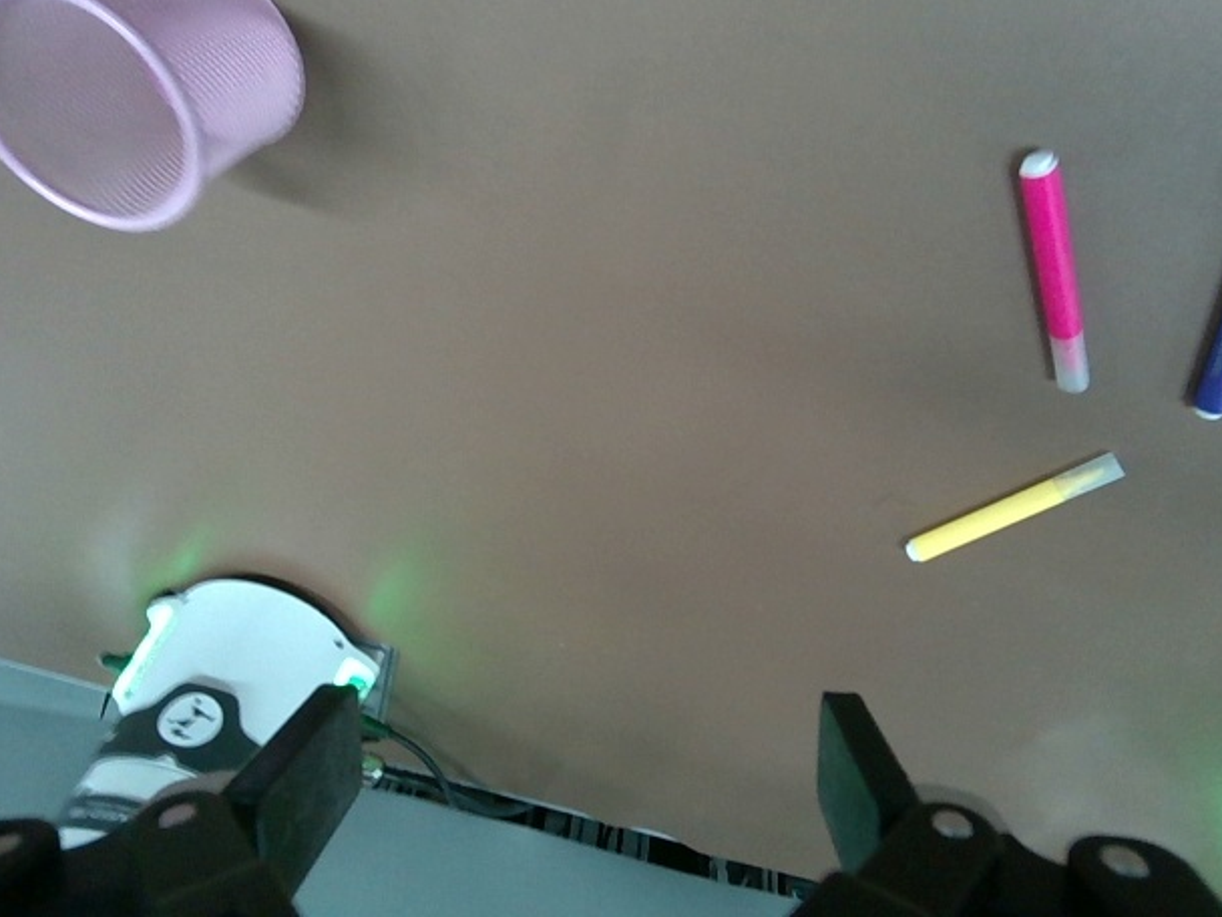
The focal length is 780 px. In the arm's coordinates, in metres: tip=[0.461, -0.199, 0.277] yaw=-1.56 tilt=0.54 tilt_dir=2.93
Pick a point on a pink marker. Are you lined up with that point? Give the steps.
Pink marker: pixel (1042, 173)
Going straight down, the gripper lands at: (687, 248)
Error right in the picture ~ 0.157 m
Error up in the picture ~ 0.044 m
Picture right, in the arm's axes = (cos(yaw), sin(yaw)) = (cos(-1.56), sin(-1.56)) = (0.011, -1.000)
Picture up, in the arm's axes = (-sin(yaw), cos(yaw)) = (1.000, 0.011)
Move = error right * picture right + error up * picture up = 0.157 * (0.011, -1.000) + 0.044 * (1.000, 0.011) = (0.046, -0.157) m
New position = tip + move = (0.461, -0.199) + (0.046, -0.157) = (0.507, -0.356) m
Length of the move = sqrt(0.046**2 + (-0.157)**2) = 0.164 m
Lined up (within 0.02 m)? 0.164 >= 0.02, so no
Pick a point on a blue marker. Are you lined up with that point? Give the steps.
Blue marker: pixel (1210, 389)
Going straight down, the gripper lands at: (687, 248)
Error right in the picture ~ 0.270 m
Error up in the picture ~ -0.063 m
Picture right, in the arm's axes = (cos(yaw), sin(yaw)) = (cos(-1.56), sin(-1.56)) = (0.011, -1.000)
Picture up, in the arm's axes = (-sin(yaw), cos(yaw)) = (1.000, 0.011)
Move = error right * picture right + error up * picture up = 0.270 * (0.011, -1.000) + (-0.063) * (1.000, 0.011) = (-0.060, -0.271) m
New position = tip + move = (0.461, -0.199) + (-0.060, -0.271) = (0.401, -0.470) m
Length of the move = sqrt((-0.060)**2 + (-0.271)**2) = 0.278 m
Lined up (within 0.02 m)? 0.278 >= 0.02, so no
